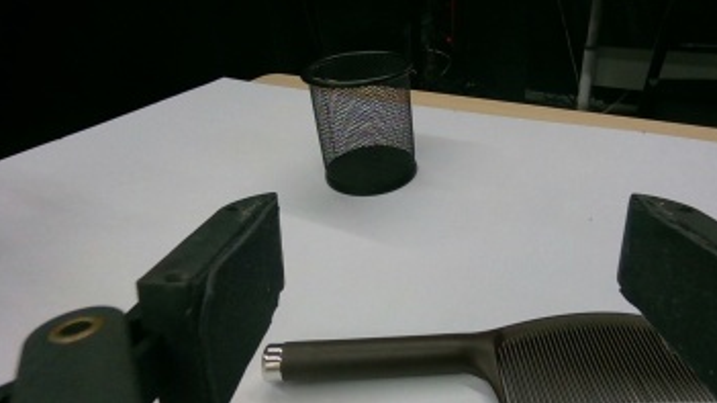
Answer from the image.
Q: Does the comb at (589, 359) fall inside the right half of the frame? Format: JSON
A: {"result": "yes"}
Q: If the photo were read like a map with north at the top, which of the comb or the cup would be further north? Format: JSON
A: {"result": "the cup"}
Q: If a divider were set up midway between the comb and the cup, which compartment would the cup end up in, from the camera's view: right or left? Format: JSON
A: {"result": "left"}
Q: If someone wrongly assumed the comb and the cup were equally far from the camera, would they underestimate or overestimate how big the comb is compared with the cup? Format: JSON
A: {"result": "overestimate"}
